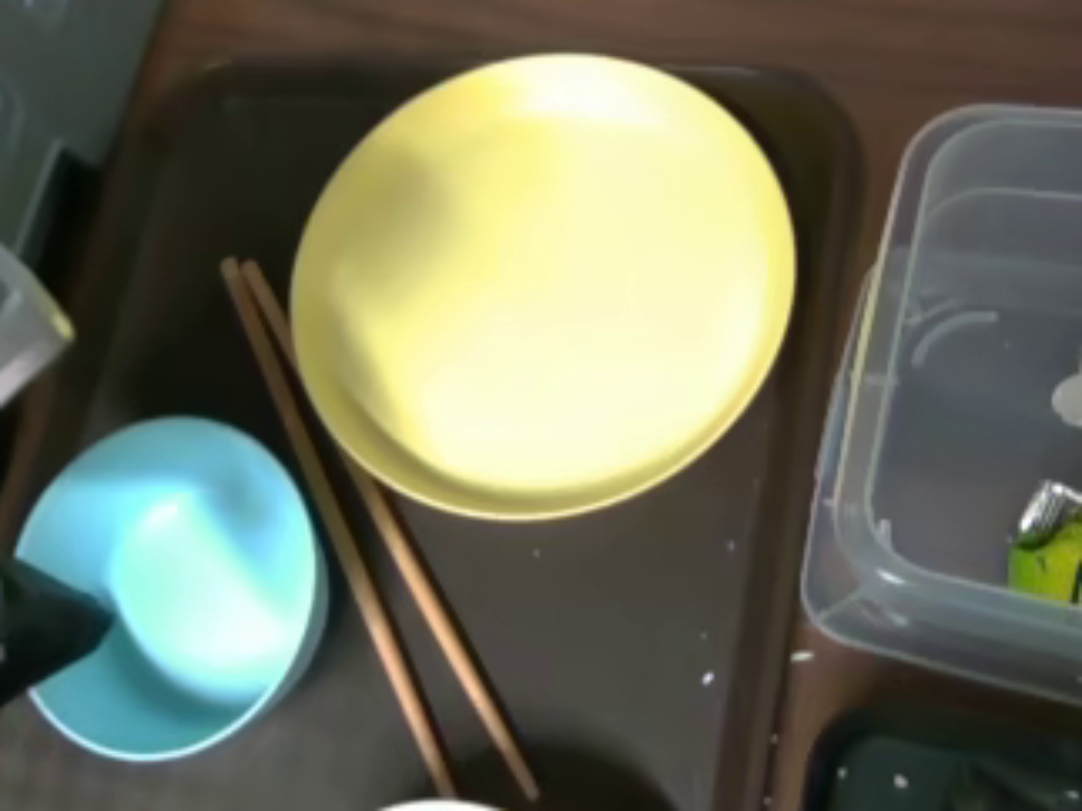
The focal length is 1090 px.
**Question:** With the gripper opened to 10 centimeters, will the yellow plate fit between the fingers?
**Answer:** no

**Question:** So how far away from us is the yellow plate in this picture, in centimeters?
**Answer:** 41.7

